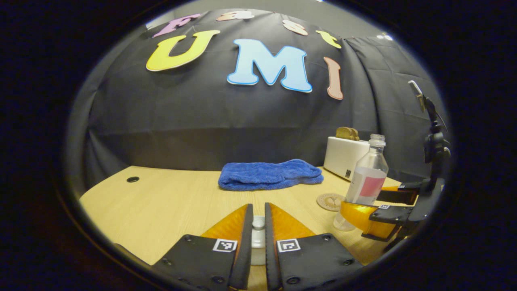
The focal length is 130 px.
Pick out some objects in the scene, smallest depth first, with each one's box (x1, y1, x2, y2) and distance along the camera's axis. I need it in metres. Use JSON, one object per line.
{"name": "round wooden coaster", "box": [317, 193, 345, 212], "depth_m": 0.261}
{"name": "blue towel", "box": [218, 159, 324, 191], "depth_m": 0.370}
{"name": "blue letter", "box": [227, 39, 312, 93], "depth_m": 0.418}

